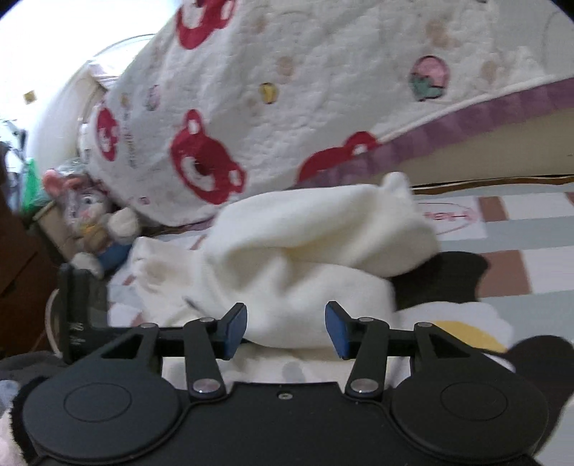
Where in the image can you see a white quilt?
[323,107]

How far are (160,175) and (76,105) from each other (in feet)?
3.149

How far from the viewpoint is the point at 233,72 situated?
42.5 centimetres

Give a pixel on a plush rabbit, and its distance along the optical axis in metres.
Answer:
[96,229], 0.722 metres

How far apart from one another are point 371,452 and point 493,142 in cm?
46.4

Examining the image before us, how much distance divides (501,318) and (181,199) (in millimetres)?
785

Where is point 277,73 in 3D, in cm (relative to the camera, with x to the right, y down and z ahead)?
(-1.3, -30.8, 39.9)

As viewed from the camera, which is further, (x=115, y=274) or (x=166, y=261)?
(x=115, y=274)

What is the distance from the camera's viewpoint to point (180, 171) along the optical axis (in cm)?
66.3

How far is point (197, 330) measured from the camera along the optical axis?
0.086 metres

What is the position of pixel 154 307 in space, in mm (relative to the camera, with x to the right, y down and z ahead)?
(-223, 103, 409)

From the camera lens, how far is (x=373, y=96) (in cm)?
36.3

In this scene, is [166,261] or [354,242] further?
[166,261]

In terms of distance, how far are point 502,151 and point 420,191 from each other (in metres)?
0.170

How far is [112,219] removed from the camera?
0.750 meters

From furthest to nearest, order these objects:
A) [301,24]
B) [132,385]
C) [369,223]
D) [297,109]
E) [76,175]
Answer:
[76,175] → [297,109] → [301,24] → [369,223] → [132,385]

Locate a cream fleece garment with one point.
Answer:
(293,257)

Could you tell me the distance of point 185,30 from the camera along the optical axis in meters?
0.409

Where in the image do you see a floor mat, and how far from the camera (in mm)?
[502,229], 252 mm

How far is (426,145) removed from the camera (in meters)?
0.369

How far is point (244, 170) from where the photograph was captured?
1.892 feet
